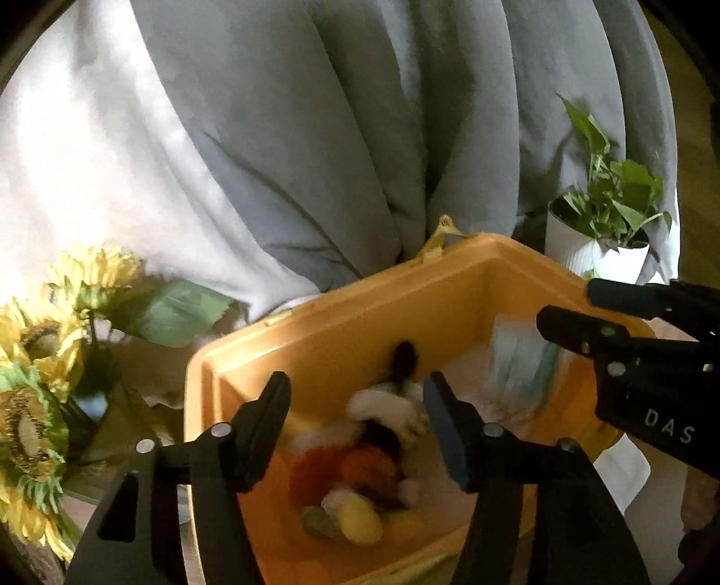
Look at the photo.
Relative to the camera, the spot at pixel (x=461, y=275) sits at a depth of 23 centimeters.
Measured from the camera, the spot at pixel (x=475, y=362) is 28 centimeters away.
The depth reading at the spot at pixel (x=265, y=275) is 29 centimeters.
